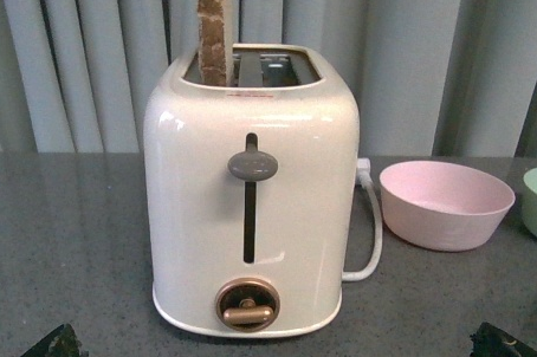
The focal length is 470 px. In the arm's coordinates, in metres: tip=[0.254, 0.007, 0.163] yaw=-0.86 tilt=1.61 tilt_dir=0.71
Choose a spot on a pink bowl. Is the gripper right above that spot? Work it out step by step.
Pink bowl: pixel (427, 194)
Spot straight below the gripper: below the image
Gap right in the image ≈ 0.204 m
Gap up in the image ≈ 0.368 m
Image right, in the arm's axes = (cos(yaw), sin(yaw)) = (cos(-0.86), sin(-0.86)) = (0.652, -0.758)
Image up, in the arm's axes = (-sin(yaw), cos(yaw)) = (0.758, 0.652)
Move = gap right · image right + gap up · image up = 0.204 · (0.652, -0.758) + 0.368 · (0.758, 0.652) = (0.412, 0.085) m
Goal = tip + move = (0.254, 0.007) + (0.412, 0.085) = (0.666, 0.092) m
Length of the move = √(0.412² + 0.085²) = 0.421 m
Lined up (within 0.02 m)? 0.421 ≥ 0.02, so no
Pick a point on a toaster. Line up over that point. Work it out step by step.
Toaster: pixel (251, 160)
Spot straight below the gripper: below the image
Gap right in the image ≈ 0.004 m
Gap up in the image ≈ 0.134 m
Image right, in the arm's axes = (cos(yaw), sin(yaw)) = (cos(-0.86), sin(-0.86)) = (0.652, -0.758)
Image up, in the arm's axes = (-sin(yaw), cos(yaw)) = (0.758, 0.652)
Move = gap right · image right + gap up · image up = 0.004 · (0.652, -0.758) + 0.134 · (0.758, 0.652) = (0.104, 0.084) m
Goal = tip + move = (0.254, 0.007) + (0.104, 0.084) = (0.358, 0.091) m
Length of the move = √(0.104² + 0.084²) = 0.134 m
Already lined up (within 0.02 m)? 0.134 ≥ 0.02, so no
